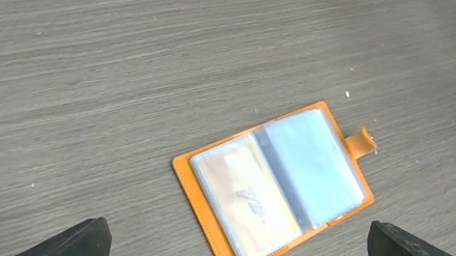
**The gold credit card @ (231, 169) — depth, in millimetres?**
358

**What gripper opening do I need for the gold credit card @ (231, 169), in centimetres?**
6

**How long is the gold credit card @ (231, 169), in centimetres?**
9

